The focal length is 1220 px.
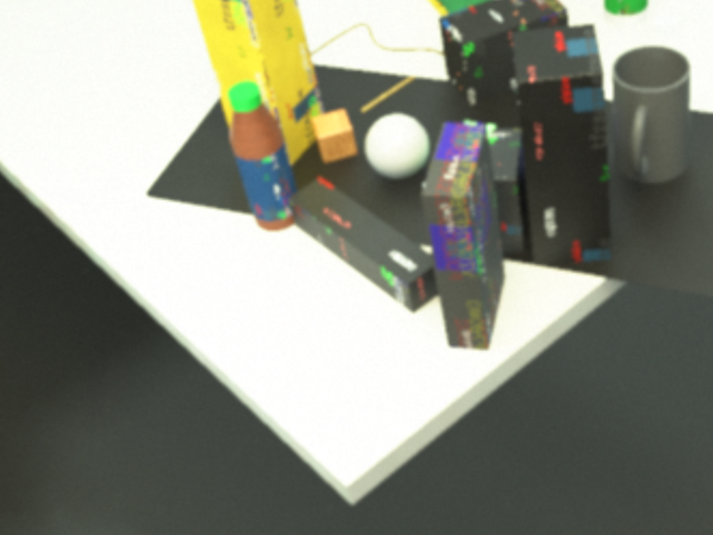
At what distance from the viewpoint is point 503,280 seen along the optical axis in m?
1.09

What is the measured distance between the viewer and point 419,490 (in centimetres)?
189.6

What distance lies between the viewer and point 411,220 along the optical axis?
3.875ft

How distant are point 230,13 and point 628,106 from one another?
1.266ft

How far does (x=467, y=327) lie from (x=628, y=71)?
1.027ft

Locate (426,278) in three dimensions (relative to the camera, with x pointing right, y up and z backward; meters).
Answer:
(0.062, -0.009, -1.078)

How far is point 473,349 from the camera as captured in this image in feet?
3.44

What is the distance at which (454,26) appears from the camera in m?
1.27

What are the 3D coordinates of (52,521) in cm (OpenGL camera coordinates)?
(-47.9, -39.8, -197.7)

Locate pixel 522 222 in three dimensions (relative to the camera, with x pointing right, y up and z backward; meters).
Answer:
(0.153, 0.042, -1.114)

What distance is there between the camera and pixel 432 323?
3.549 ft

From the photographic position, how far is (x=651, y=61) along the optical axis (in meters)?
1.15

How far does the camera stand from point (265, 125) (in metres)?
1.12

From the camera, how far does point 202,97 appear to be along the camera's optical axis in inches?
54.54
